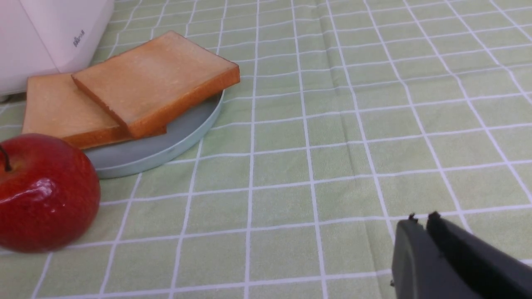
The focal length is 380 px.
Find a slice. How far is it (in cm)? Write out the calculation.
Pixel: (158, 79)
Opposite edges: (102, 107), (218, 56)
Size in the image = sqrt((218 - 102)^2 + (107 - 56)^2) = 127 px
Physical size ≈ 11.7 cm
Distance = focal length * physical size / size in the image = 380 * 11.7 / 127 = 35.0 cm
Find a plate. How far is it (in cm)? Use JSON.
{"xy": [122, 159], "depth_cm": 33.6}
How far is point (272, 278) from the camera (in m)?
0.238
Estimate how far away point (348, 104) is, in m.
0.350
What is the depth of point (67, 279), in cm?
25.9
